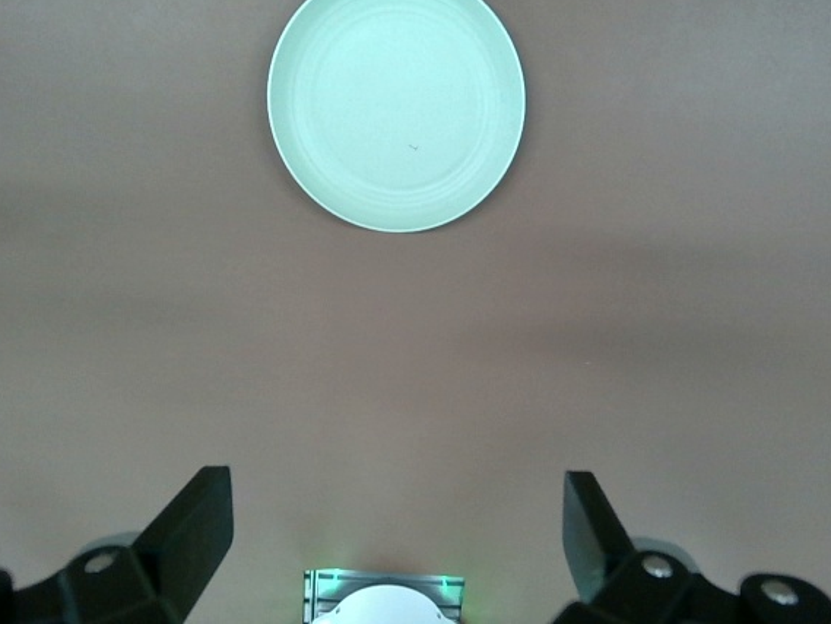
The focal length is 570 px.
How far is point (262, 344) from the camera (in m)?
0.585
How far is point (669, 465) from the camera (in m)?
0.641
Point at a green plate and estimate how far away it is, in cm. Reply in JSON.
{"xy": [396, 79], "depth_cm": 50.8}
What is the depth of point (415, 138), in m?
0.523
